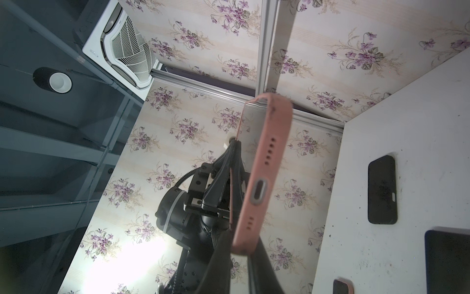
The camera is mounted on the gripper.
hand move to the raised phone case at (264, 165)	right 0.011 m, up 0.052 m and back 0.007 m
